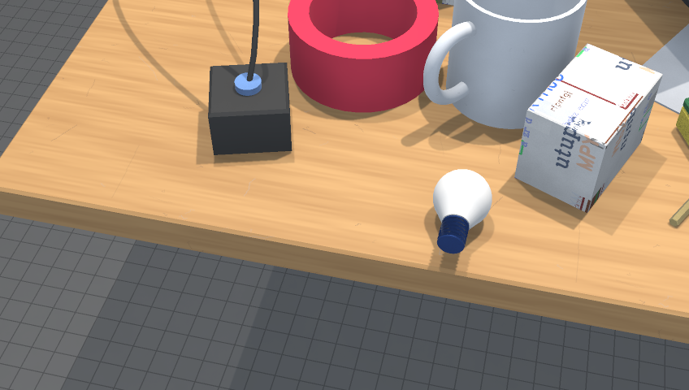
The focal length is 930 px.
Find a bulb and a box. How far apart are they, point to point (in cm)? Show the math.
Bulb: at (460, 206), depth ≈ 55.2 cm
Box: at (586, 126), depth ≈ 55.2 cm
Difference in the image plane ≈ 8.9 cm
Depth difference = 55.2 − 55.2 = 0.0 cm
Straight-line distance = √(difference in the image plane² + depth difference²) = √(8.9² + 0.0²) = 8.9 cm
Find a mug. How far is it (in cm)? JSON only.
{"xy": [503, 56], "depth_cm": 59.5}
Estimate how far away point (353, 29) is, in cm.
71.0
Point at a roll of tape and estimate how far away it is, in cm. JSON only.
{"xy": [361, 66], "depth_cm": 62.0}
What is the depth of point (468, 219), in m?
0.55
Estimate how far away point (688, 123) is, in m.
0.62
